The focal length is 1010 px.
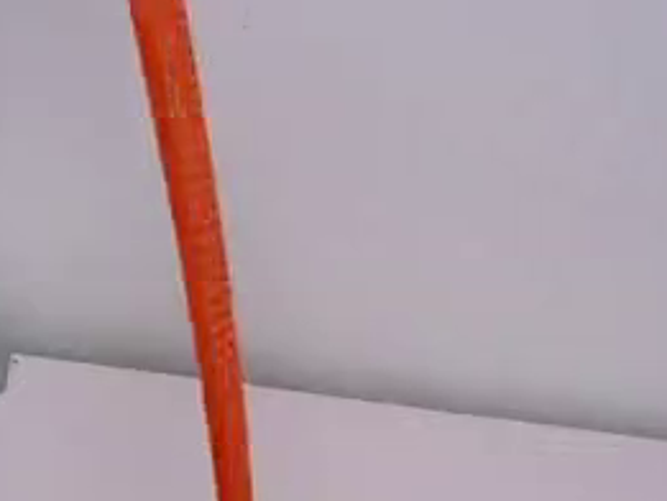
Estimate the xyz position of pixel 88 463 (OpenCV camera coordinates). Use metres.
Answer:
(-0.122, 0.105, 0.482)

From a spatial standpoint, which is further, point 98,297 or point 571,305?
point 571,305

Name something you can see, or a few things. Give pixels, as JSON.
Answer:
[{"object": "thin straight strap", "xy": [198, 238]}]

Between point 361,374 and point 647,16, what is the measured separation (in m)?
0.245

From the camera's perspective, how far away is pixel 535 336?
1.958 feet

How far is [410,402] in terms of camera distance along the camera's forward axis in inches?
24.24

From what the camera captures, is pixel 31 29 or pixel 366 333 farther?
pixel 366 333

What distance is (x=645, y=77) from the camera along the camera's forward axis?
509 millimetres

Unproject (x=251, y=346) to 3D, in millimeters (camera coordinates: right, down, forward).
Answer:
(-47, 56, 573)

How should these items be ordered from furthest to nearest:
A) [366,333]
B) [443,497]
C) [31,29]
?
[366,333]
[443,497]
[31,29]

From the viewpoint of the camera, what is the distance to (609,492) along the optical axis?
578 millimetres

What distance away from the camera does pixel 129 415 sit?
20.34 inches

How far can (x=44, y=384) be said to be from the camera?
516 millimetres

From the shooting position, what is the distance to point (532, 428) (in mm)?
606

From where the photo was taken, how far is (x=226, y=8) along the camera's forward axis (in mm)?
459

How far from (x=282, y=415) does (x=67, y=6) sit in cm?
24.0

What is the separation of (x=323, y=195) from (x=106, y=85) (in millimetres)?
122

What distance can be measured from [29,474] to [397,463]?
199 millimetres
